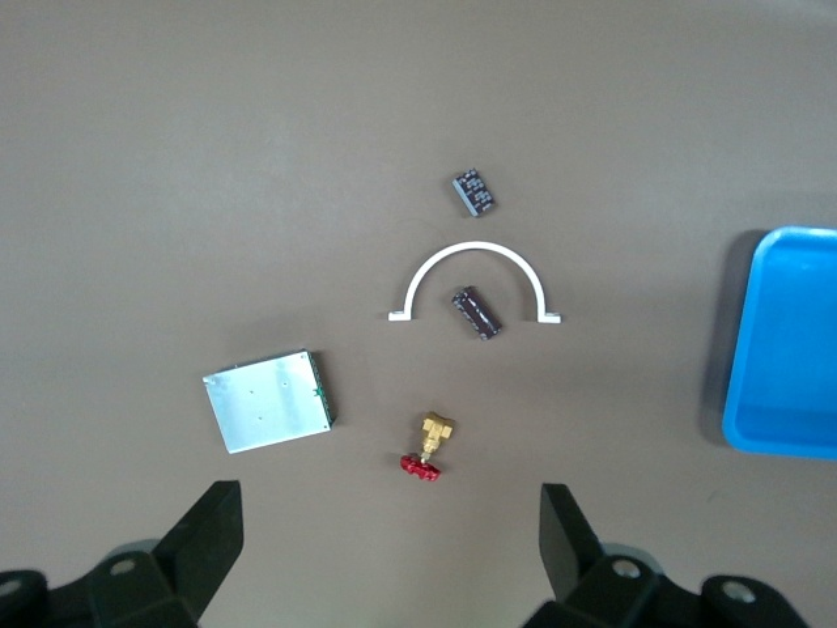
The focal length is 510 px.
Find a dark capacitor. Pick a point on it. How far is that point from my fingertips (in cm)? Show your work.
Where the fingertips would meet: pixel (390, 511), depth ≈ 16.4 cm
Dark capacitor: pixel (476, 312), depth ≈ 58.5 cm
Forward = object depth − fingertip depth = 58.5 − 16.4 = 42.1 cm
Right of the fingertips ≈ 7.2 cm
Down from the fingertips ≈ -7.1 cm
Distance = √(forward² + right² + down²) = √(42.1² + 7.2² + (-7.1)²) = 43.3 cm
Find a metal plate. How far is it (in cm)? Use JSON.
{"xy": [267, 398], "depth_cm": 59.3}
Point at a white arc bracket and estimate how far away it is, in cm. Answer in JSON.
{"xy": [474, 246], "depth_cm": 57.8}
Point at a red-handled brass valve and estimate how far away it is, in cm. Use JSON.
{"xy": [428, 446], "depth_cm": 60.8}
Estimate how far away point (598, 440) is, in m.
0.628
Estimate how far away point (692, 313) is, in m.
0.600
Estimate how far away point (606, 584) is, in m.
0.100
